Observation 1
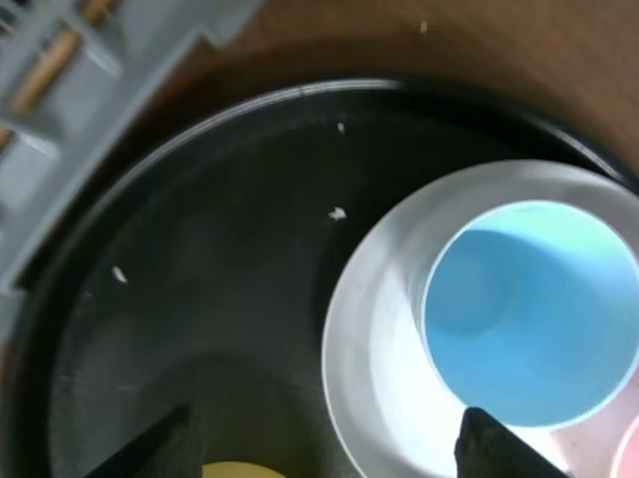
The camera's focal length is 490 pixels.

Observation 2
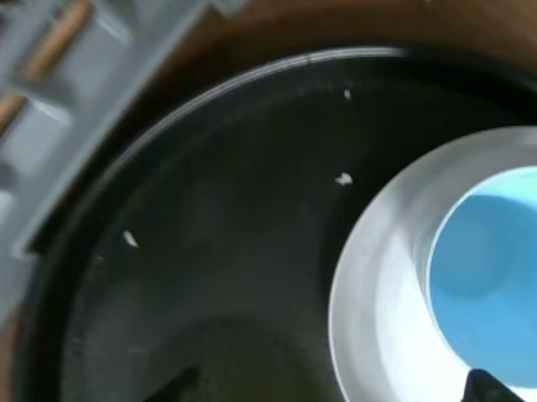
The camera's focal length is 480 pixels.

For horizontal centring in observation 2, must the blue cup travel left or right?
left

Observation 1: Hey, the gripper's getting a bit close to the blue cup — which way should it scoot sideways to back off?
left

